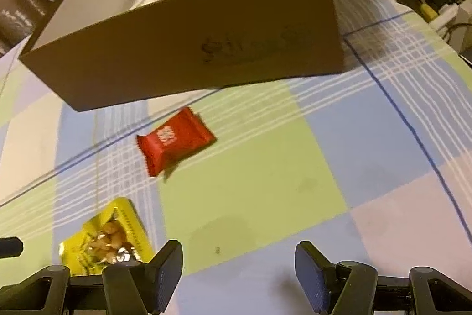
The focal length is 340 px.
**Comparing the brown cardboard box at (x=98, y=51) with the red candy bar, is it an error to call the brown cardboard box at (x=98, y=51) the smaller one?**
yes

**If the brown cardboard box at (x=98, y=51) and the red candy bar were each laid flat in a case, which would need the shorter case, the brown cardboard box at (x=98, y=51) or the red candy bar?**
the red candy bar

